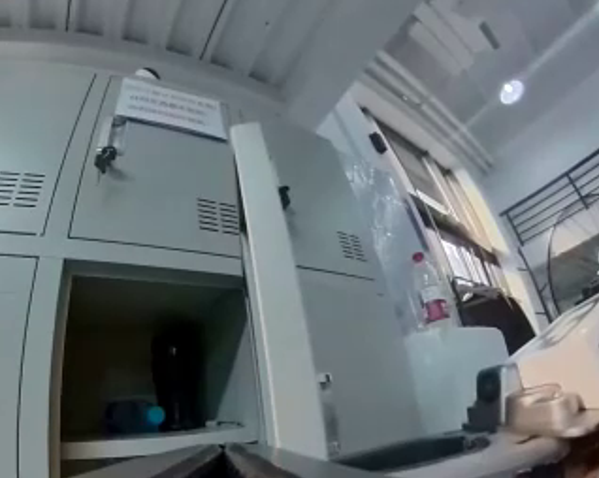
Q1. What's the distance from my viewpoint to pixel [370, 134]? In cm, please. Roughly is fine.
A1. 261cm

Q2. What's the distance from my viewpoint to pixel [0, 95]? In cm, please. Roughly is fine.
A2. 32cm

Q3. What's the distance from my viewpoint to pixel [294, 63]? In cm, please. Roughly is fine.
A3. 164cm

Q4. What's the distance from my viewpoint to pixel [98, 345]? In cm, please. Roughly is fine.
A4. 43cm

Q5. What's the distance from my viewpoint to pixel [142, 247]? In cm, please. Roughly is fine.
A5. 32cm

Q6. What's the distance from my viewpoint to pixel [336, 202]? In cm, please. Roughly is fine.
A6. 66cm

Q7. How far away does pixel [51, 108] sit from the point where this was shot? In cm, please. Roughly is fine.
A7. 36cm

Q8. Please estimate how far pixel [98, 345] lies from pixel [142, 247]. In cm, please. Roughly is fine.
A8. 29cm

